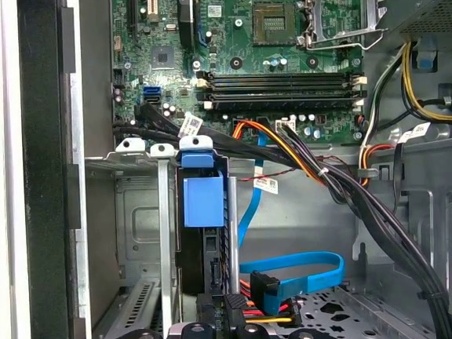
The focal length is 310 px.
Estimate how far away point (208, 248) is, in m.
0.174
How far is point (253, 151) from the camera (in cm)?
25.4
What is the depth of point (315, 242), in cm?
33.3
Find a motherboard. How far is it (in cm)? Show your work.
Location: (224, 60)
Edge pixels: (113, 70), (362, 70)
Apparent size = 362 − 113 = 249 px
True size ≈ 24.7 cm
Depth = focal length × true size / apparent size = 310 × 24.7 / 249 = 30.8 cm
